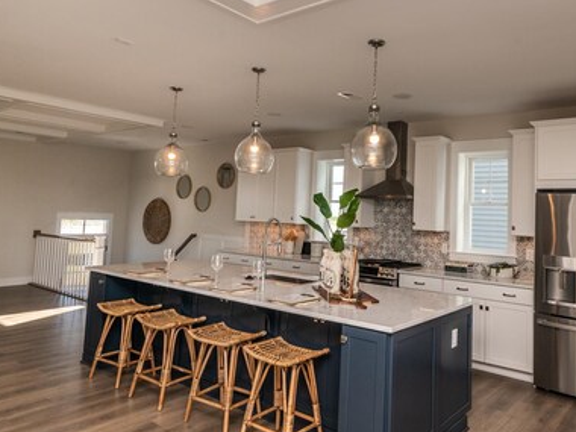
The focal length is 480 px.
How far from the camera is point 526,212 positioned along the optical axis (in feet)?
15.5

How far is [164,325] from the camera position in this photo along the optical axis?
3907 mm

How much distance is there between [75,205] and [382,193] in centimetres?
691

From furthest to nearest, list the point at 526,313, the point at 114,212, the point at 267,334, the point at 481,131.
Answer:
the point at 114,212
the point at 481,131
the point at 526,313
the point at 267,334

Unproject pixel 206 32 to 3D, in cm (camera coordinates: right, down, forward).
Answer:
(-58, -132, 341)

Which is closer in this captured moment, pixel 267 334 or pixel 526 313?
pixel 267 334

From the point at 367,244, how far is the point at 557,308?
2622 mm

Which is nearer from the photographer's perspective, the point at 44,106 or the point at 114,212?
the point at 44,106

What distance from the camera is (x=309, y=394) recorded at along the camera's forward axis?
3414mm

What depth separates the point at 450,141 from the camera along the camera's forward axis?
554 centimetres

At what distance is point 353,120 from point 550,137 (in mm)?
2461

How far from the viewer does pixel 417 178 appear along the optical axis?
5.60 m

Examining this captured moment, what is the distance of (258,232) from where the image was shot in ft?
25.9

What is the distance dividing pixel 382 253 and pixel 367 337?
3.59 m

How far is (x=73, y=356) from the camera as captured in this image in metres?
5.10

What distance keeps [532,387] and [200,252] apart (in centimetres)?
593

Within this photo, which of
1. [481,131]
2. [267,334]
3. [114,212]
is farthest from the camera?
[114,212]

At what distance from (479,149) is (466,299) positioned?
243 cm

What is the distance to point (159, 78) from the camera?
4.70m

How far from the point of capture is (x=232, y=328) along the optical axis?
3.96 meters

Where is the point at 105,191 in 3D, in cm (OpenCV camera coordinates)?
(-382, -55, 1047)

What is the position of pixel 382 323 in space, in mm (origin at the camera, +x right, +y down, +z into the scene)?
(532, 591, 2672)

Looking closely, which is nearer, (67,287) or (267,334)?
(267,334)
